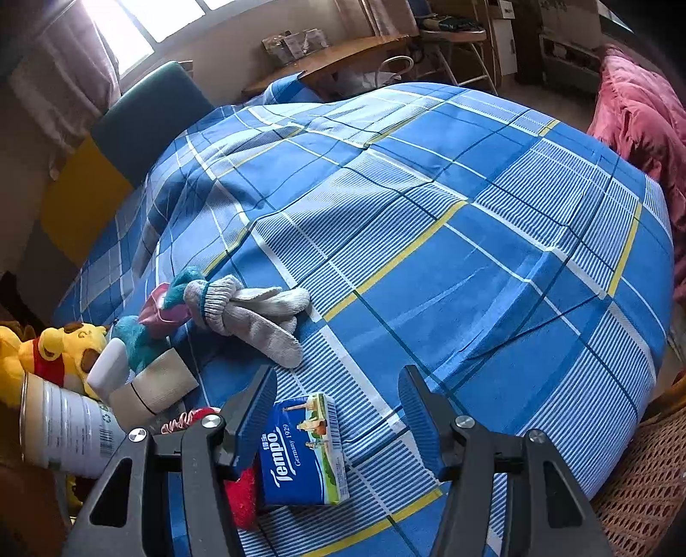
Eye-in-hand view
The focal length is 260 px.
Q: Next: the tissue pack near column 302, row 450 or point column 216, row 127, which is closer to the camera?
A: tissue pack near column 302, row 450
Q: I want to know how far point column 349, row 443 is from the camera. In mm, please. Leave out the unit.
A: 157
Q: Find which of point column 251, row 169 and the glove near column 253, row 313 lies farther from the camera.
A: point column 251, row 169
Q: Tell me the distance from the camera to point column 339, row 395. In mm, please. Leave out the unit.
A: 177
Q: point column 534, row 268 vs point column 261, row 292, which is further away
A: point column 261, row 292
Q: Please determine how far apart the glove near column 253, row 313 and the tissue pack near column 302, row 450 are. In mm, please. Leave out the unit.
A: 115
Q: Range to point column 186, row 348? In mm, please. Leave out the unit.
A: 258
